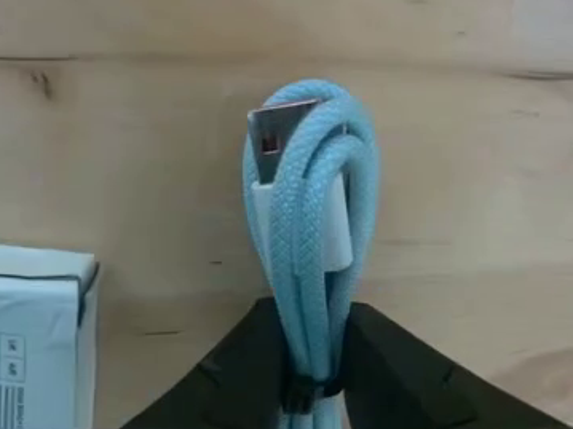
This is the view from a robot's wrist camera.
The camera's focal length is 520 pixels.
1. What's the distance to the spot at pixel (326, 219) from the camera position?
8.7 centimetres
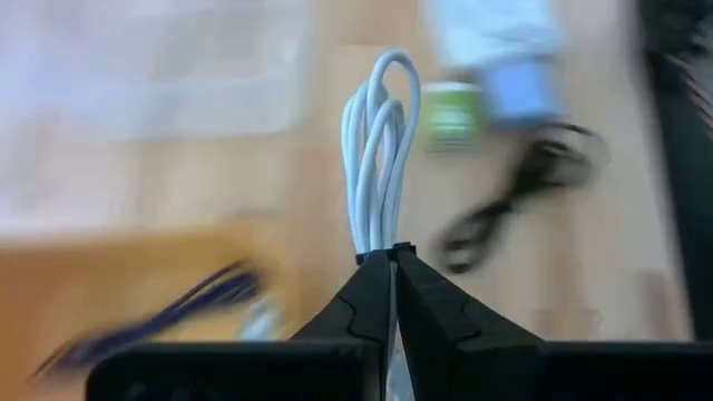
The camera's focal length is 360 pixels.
2. What's the distance to the spot at pixel (75, 120) from the camera position?
29.3 centimetres
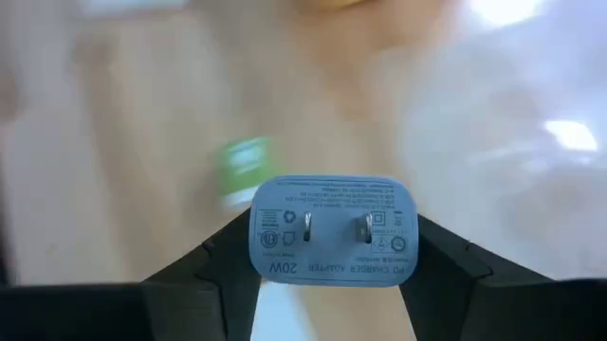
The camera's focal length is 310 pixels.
3. What's the distance to the green charger cube at (245, 170) from the camera position?
18.1 centimetres
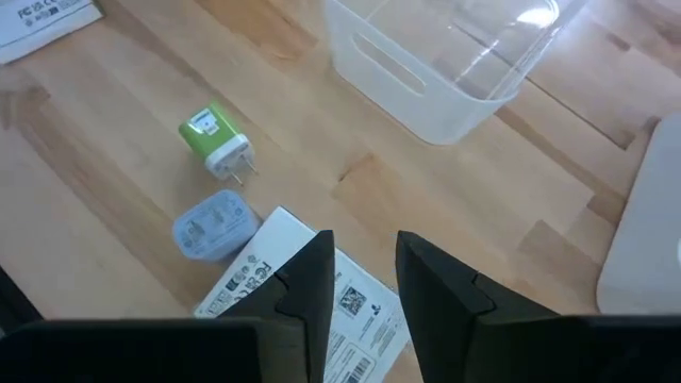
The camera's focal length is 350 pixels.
4. What's the distance to the green cube at (216, 136) from the camera position?
21.5 centimetres
